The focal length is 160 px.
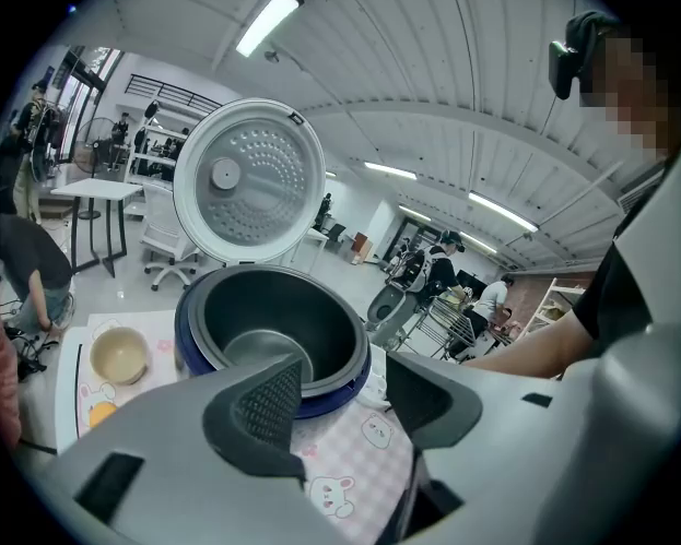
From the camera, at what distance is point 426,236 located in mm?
4771

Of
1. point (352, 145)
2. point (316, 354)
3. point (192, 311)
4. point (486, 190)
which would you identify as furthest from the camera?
point (352, 145)

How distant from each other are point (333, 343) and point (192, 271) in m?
1.982

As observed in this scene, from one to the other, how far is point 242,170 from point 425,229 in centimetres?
548.7

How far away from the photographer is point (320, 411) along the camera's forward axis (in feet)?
0.444

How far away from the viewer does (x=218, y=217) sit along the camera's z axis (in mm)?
209

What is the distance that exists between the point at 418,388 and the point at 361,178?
5.639m

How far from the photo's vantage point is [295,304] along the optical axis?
12.54 inches

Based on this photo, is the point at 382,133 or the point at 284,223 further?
the point at 382,133

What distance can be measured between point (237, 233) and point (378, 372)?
54.2 centimetres

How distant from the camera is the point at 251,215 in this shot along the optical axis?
0.254m

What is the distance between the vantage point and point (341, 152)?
4.084 meters

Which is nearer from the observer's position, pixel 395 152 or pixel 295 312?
pixel 295 312

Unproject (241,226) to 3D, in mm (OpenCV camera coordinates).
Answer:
(-165, -76, 247)

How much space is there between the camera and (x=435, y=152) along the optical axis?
2214 mm

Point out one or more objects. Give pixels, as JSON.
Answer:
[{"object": "cooker", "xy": [188, 339]}]

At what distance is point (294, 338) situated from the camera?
32.6cm

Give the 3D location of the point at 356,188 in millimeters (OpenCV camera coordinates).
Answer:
(510, -2649, 4867)
